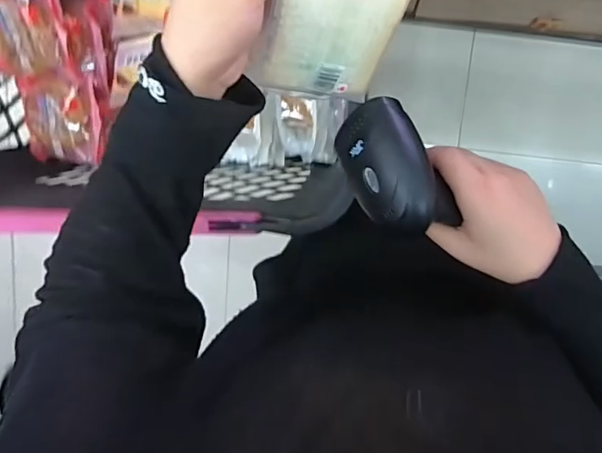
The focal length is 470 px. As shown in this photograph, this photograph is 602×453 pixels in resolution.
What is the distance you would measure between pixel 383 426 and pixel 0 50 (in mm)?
741

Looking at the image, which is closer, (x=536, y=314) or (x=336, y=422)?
(x=336, y=422)

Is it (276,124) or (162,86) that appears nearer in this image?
(162,86)

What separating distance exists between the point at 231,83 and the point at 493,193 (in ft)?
0.604

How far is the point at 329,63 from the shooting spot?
0.326 meters

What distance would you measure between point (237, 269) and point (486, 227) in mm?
370

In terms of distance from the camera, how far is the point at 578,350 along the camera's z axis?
28.9 cm

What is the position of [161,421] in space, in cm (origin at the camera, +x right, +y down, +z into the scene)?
(-6.7, 9.8, 25.9)

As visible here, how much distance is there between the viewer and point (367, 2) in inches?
11.09

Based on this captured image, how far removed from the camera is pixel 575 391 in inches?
10.64

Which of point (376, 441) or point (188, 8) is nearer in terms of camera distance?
point (376, 441)

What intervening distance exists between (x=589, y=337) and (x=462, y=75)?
104.6 centimetres

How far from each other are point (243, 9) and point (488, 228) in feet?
0.659

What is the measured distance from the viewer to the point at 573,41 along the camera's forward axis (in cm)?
106.6

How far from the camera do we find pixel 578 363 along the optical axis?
0.286 meters

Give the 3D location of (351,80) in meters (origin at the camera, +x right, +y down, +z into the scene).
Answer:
(0.040, -0.110, 0.345)

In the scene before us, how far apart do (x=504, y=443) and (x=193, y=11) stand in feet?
0.906

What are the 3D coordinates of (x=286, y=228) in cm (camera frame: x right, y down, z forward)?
(-1.1, 0.1, 52.0)

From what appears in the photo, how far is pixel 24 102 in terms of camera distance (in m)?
0.779

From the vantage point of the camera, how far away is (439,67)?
1.234 m

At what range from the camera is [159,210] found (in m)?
0.324

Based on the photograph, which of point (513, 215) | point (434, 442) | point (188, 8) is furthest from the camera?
point (513, 215)

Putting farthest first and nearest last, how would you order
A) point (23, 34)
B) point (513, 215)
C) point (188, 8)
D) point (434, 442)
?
point (23, 34), point (513, 215), point (188, 8), point (434, 442)
